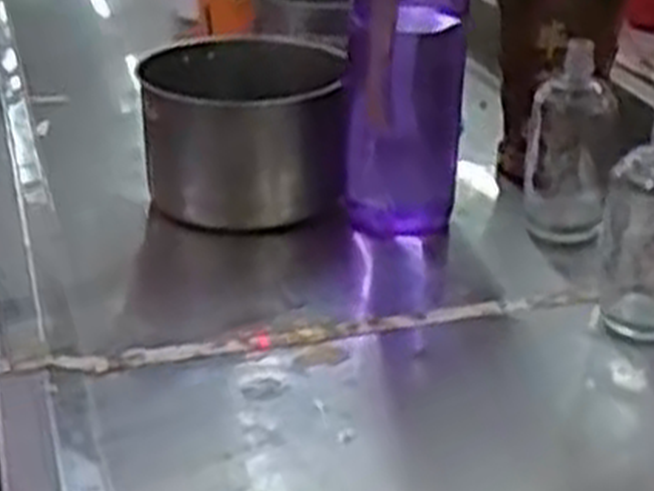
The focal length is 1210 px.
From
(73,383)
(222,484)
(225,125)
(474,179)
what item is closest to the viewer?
(222,484)

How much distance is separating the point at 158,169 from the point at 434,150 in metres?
0.17

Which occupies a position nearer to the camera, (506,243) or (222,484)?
(222,484)

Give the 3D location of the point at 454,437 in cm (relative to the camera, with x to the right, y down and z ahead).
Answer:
(6.2, 9.4, 58.9)

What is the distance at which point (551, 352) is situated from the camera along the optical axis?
25.41 inches

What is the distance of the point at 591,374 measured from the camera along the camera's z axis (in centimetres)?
63.3

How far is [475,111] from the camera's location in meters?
0.88

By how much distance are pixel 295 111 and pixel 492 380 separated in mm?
196

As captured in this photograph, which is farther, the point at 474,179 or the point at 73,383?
the point at 474,179

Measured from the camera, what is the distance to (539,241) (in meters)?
0.74

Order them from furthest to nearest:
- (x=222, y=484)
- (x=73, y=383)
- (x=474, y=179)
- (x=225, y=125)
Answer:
(x=474, y=179) > (x=225, y=125) > (x=73, y=383) > (x=222, y=484)

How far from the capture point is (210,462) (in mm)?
541

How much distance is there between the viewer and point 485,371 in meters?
0.64

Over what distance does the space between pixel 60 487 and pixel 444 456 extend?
175 millimetres

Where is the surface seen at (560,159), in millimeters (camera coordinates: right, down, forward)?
(151, -56, 774)

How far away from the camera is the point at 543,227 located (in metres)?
0.74

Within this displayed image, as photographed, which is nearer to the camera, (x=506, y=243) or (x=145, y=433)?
(x=145, y=433)

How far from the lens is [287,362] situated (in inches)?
23.90

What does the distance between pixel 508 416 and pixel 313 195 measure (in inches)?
8.31

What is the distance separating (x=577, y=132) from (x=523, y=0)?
0.422 feet

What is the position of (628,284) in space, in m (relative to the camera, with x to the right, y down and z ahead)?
(0.165, 0.022, 0.651)

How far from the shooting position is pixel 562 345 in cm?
64.7

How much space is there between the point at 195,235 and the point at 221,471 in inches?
9.75
